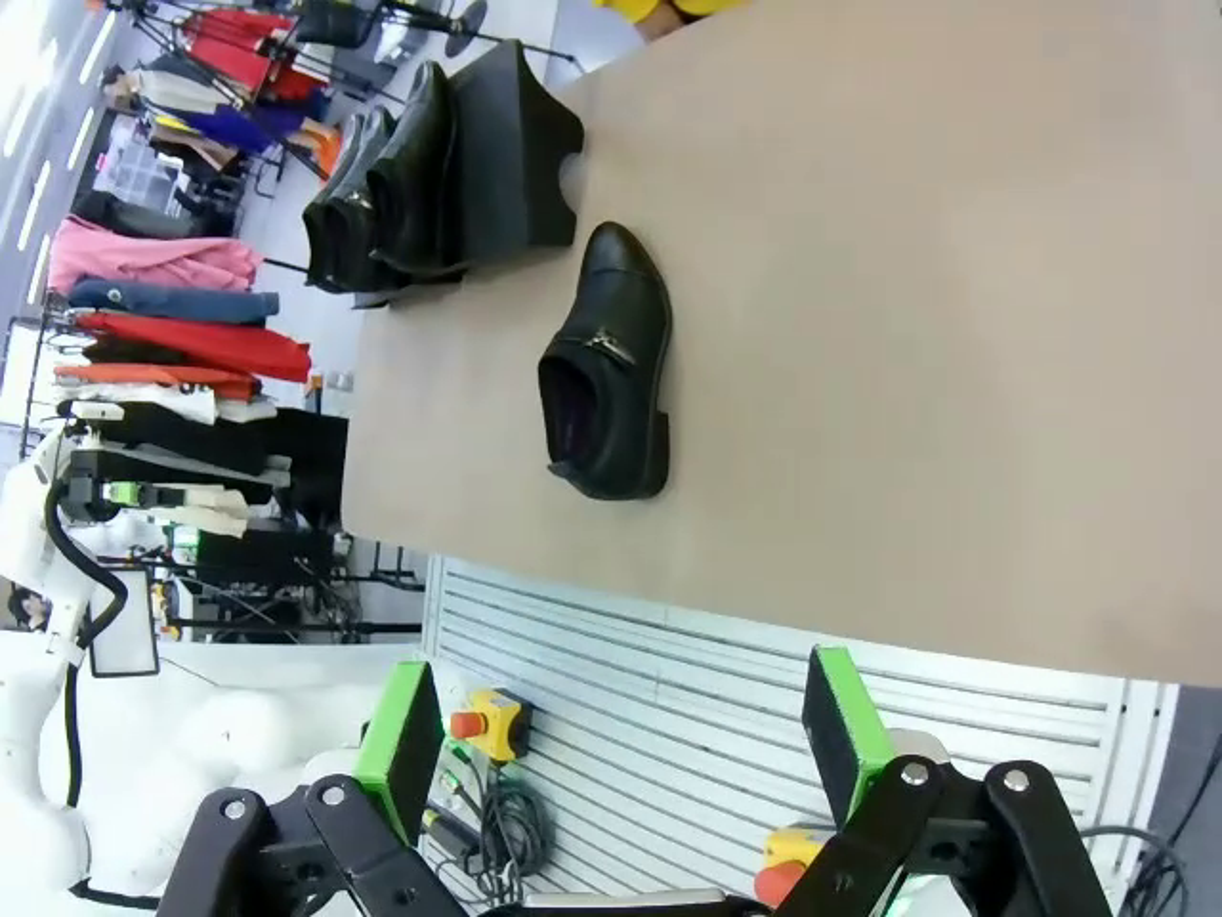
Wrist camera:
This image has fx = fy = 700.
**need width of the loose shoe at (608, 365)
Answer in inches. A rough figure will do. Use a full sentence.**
The width of the loose shoe at (608, 365) is 4 in.

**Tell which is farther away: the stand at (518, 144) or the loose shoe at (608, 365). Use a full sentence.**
From the camera's viewpoint, the farther of the stand at (518, 144) and the loose shoe at (608, 365) is the stand.

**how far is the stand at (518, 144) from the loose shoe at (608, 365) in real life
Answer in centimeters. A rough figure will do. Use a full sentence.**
The distance of the loose shoe at (608, 365) from the stand at (518, 144) is about 30 cm.

